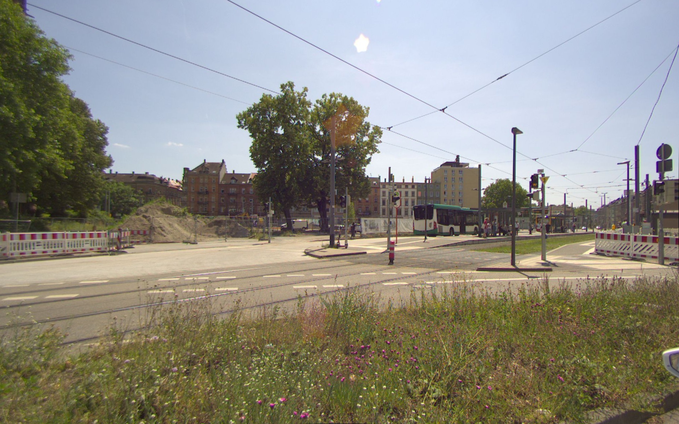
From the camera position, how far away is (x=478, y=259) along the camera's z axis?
13997mm

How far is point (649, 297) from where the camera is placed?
4.77 meters

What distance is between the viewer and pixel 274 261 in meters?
12.6

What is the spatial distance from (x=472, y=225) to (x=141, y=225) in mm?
33143

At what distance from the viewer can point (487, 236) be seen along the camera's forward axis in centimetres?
2930

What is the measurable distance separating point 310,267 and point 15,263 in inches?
435

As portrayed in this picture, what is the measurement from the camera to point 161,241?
24.9 meters

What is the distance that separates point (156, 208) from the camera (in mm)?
39610

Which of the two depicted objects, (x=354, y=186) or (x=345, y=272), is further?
(x=354, y=186)

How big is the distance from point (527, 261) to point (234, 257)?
1140cm

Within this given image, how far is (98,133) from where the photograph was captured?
126 feet

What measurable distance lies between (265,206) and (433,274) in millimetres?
19818

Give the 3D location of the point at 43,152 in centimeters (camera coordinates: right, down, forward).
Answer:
(-2192, -439, 2557)

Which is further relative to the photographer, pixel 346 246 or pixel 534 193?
pixel 346 246

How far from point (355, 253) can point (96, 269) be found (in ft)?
31.6

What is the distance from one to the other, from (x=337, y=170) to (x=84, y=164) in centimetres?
2878

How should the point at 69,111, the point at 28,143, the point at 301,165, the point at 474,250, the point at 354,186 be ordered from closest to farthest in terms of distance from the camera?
the point at 474,250, the point at 28,143, the point at 69,111, the point at 301,165, the point at 354,186

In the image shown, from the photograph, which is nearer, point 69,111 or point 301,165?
point 69,111

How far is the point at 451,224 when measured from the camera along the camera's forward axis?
35.6 meters

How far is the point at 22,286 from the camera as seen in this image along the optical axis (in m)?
7.68

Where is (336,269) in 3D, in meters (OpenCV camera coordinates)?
(-0.17, 1.65, 10.86)

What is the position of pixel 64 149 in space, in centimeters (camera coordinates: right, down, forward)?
(-2672, -600, 3356)

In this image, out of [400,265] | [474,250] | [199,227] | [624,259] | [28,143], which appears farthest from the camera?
[199,227]
